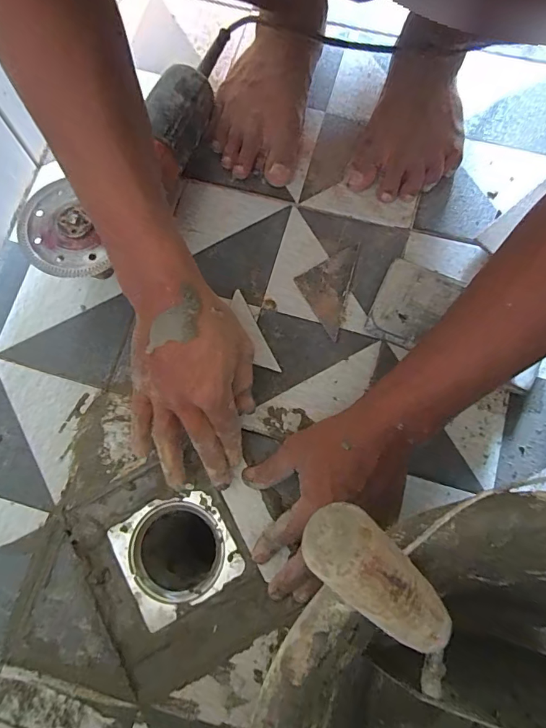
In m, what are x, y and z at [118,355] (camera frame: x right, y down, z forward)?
(-0.157, -0.008, 0.421)

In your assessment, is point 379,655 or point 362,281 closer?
point 379,655

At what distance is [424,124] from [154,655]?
57.0cm

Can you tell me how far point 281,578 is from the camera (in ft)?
1.170

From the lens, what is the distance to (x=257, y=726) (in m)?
0.195

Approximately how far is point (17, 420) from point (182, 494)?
0.176 m

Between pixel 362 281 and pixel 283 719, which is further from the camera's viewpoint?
pixel 362 281

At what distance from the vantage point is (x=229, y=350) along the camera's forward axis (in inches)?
12.42

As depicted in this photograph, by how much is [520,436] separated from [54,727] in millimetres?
480

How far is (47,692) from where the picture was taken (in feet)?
1.108

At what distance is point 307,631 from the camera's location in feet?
0.686

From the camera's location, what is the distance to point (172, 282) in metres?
0.298

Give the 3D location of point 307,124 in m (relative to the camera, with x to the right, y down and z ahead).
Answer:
(0.038, -0.272, 0.498)

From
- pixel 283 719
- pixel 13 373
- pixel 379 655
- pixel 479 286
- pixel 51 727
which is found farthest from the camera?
pixel 13 373

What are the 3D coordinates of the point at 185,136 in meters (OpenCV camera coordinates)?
(-0.090, -0.230, 0.436)

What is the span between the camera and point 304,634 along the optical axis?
0.684 feet

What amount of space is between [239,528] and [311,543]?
9.67 inches

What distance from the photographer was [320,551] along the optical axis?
0.491 ft

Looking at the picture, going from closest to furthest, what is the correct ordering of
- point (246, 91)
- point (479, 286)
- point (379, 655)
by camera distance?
point (379, 655), point (479, 286), point (246, 91)

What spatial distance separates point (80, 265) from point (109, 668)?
0.344 metres

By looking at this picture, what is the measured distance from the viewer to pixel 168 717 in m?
0.335

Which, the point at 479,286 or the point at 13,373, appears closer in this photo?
the point at 479,286

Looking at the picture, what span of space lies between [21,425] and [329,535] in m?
0.361
